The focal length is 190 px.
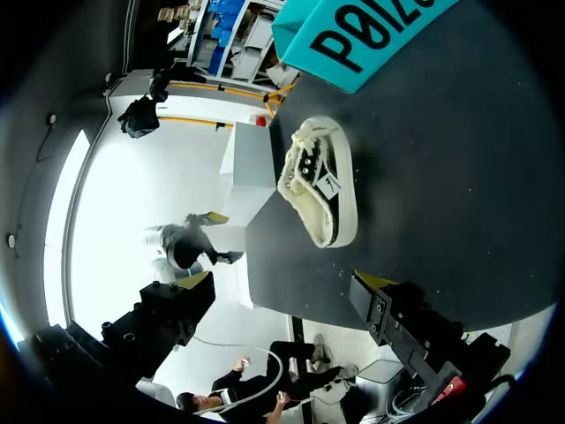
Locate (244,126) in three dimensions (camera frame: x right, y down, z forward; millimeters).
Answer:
(-146, -314, 649)

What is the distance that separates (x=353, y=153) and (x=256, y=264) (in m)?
0.590

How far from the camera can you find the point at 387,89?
22.0 cm

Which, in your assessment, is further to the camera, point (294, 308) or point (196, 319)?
point (294, 308)

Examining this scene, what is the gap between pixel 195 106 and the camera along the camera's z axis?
189.2cm

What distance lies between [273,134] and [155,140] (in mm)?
1797

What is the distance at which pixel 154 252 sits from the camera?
414mm

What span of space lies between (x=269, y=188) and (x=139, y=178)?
169.9 centimetres

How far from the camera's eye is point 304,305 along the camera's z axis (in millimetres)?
404

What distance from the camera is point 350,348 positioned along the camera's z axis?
101.7cm

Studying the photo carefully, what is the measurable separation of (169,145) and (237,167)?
1.706 metres

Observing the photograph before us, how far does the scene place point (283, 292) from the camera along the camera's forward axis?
0.502 meters

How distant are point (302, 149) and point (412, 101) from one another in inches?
7.71

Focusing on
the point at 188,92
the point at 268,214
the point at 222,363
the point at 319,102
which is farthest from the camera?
the point at 188,92

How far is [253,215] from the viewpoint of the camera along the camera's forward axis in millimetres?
761

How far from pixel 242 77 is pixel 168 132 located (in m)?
1.137

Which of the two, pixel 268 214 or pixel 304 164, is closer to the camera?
pixel 304 164

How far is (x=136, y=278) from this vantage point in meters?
1.201

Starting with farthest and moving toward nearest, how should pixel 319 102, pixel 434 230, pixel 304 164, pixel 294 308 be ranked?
pixel 294 308
pixel 319 102
pixel 304 164
pixel 434 230

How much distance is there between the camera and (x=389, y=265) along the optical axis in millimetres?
221

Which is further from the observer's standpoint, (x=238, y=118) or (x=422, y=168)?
(x=238, y=118)

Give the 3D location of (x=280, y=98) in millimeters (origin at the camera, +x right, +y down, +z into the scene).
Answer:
(-40, -1393, 2047)

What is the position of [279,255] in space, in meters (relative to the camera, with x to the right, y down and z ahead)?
(-0.012, 0.137, 0.545)
